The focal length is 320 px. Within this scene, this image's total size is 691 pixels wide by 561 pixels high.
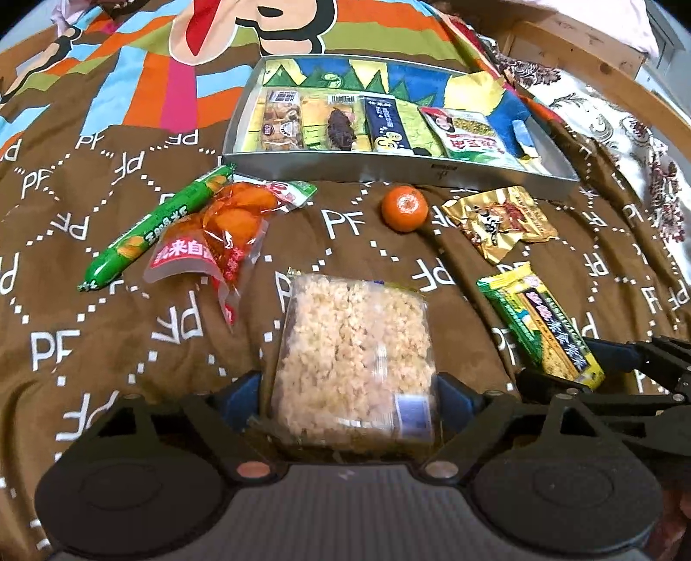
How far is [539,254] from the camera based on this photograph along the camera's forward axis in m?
0.233

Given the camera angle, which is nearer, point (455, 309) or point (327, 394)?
point (327, 394)

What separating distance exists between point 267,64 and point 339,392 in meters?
0.439

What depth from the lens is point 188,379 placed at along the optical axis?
0.422 feet

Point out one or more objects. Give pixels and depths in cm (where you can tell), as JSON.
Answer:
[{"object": "grey metal tray", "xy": [389, 166], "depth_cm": 24.7}, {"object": "gold snack pouch", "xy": [505, 223], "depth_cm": 23.8}, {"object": "green sausage stick", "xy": [156, 229]}, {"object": "orange-red pouch", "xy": [216, 233], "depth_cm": 16.5}, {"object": "mandarin", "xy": [405, 208], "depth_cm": 22.1}]

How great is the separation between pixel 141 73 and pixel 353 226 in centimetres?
35.8

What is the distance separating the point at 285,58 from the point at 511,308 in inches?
16.63

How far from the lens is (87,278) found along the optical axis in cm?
14.4

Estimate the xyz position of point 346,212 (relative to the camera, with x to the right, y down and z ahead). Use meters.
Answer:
(-0.001, -0.064, 0.230)

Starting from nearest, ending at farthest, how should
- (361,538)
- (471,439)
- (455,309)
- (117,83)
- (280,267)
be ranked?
1. (361,538)
2. (471,439)
3. (280,267)
4. (455,309)
5. (117,83)

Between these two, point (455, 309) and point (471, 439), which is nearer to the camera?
point (471, 439)

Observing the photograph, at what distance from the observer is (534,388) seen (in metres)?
0.160

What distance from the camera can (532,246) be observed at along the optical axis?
237 mm

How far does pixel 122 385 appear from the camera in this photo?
0.118 meters

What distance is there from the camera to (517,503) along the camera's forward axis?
4.4 cm

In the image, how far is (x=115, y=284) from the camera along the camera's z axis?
15.7 centimetres

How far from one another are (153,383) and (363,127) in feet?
1.031

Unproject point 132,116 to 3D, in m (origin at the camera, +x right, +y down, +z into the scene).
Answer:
(-0.219, -0.186, 0.231)
